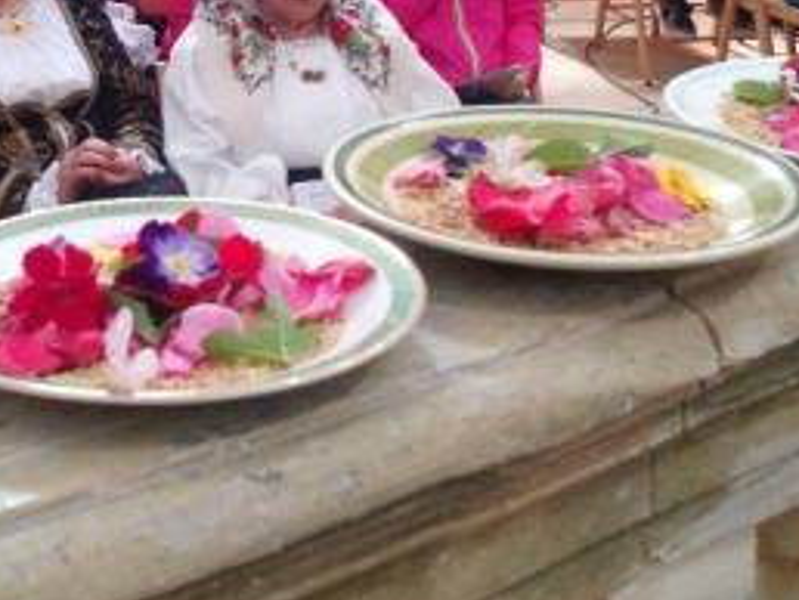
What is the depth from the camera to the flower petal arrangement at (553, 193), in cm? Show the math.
Edge pixels: (387, 180), (716, 206)
True size across the line of sight ≈ 28.1 cm
Size in pixels = sqrt((716 - 387)^2 + (206 - 180)^2) = 330 px
Focal length ≈ 1790 px
Distance from the camera = focal length * true size / size in pixels = 1790 * 28.1 / 330 = 152.4 cm
